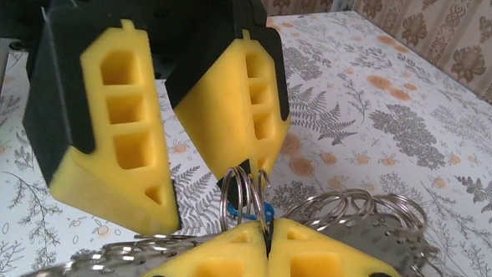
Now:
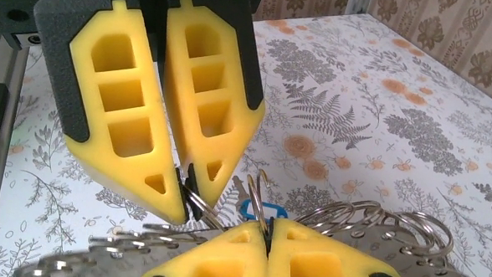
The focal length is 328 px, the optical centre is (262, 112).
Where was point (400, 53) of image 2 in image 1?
[385, 49]
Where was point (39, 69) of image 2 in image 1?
[21, 69]
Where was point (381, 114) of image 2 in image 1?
[367, 110]
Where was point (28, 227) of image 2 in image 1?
[11, 229]
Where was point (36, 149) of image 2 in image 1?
[18, 150]
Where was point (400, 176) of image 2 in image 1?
[385, 171]
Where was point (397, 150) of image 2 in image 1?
[381, 145]
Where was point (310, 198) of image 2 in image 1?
[296, 194]
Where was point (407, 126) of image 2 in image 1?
[391, 122]
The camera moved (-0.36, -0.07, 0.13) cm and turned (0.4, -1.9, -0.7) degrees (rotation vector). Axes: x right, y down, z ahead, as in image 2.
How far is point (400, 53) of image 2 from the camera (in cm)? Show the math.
Same point in image 1: (385, 49)
Lens distortion: small
Corrected for the turn = (385, 49) rotated by (-0.4, 1.9, 0.7) degrees = (398, 52)
Parallax in x = 398 − 400 = -2 px, too small to triangulate
Estimated depth ≈ 65.1 cm
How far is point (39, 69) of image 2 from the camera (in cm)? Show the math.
Same point in image 1: (21, 69)
Lens distortion: small
Corrected for the turn = (21, 69) rotated by (-0.4, 1.9, 0.7) degrees = (38, 69)
Parallax in x = 38 − 39 = -1 px, too small to triangulate
Estimated depth ≈ 47.7 cm
